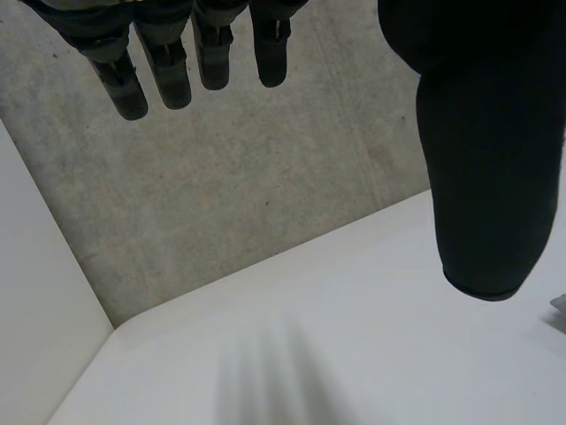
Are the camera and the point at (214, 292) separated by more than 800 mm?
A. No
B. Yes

A. No

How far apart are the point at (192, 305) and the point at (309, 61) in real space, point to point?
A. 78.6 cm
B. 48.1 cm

B. 48.1 cm

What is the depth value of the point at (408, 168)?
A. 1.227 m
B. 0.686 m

B. 0.686 m

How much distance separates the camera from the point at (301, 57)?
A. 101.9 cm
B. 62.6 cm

B. 62.6 cm

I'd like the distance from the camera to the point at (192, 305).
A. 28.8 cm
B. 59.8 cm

B. 59.8 cm

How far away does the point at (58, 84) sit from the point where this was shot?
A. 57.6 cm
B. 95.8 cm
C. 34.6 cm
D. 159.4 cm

A. 57.6 cm

